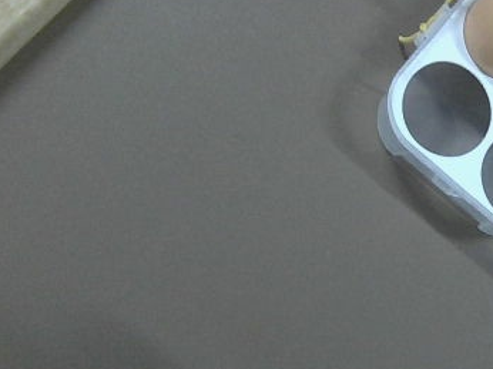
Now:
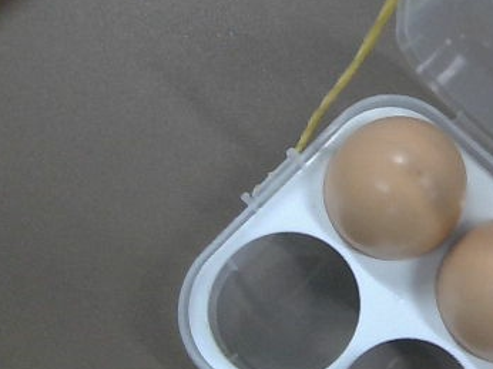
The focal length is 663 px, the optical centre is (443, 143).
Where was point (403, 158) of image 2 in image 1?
out of view
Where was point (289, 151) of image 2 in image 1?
[443, 6]
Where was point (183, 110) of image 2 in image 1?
out of view
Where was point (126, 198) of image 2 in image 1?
[310, 44]
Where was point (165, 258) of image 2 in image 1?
[342, 85]
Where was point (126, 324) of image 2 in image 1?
[321, 129]
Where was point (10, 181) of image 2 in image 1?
[227, 30]
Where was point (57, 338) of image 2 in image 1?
[276, 138]
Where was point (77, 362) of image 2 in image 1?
[292, 154]
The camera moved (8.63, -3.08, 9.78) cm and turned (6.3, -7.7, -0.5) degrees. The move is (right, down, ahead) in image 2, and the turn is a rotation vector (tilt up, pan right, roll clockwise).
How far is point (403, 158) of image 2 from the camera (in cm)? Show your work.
In image 1: out of view, so can't triangulate
Depth by eye ≈ 18.3 cm
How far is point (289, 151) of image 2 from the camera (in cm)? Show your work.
In image 1: (443, 6)
Lens distortion: small
Without the rotation = (443, 6) rotated by (-6.3, 7.7, 0.5) degrees = (533, 80)
Shift in x = 533 - 289 = 244 px
Pixels from centre = 533 - 443 = 90 px
Depth = (focal length · move right - pixels from centre · move ahead) / shift = (663 · 8.63 - 90 · 9.78) / 244 = (5721.69 - 880.2) / 244 = 4841.49 / 244 = 19.8 cm
